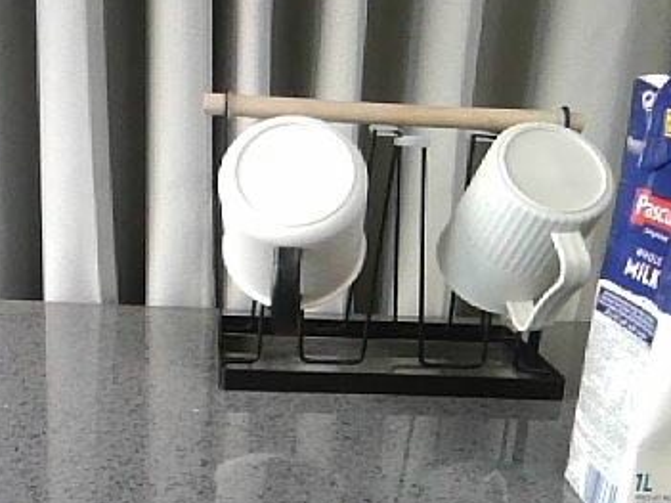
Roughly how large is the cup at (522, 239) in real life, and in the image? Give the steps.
Physical span ≈ 11.7 cm
Opposite edges: (483, 308), (580, 139)
Span in pixels = √((580 − 483)² + (308 − 139)²) = 195 px
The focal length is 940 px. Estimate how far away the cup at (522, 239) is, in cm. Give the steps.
Depth = focal length × physical span ÷ span in pixels = 940 × 11.7 ÷ 195 = 56.4 cm
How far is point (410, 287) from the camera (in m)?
0.792
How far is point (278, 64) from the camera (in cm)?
74.4
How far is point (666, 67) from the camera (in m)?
0.785
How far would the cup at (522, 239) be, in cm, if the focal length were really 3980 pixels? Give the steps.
Depth = focal length × physical span ÷ span in pixels = 3980 × 11.7 ÷ 195 = 238.8 cm
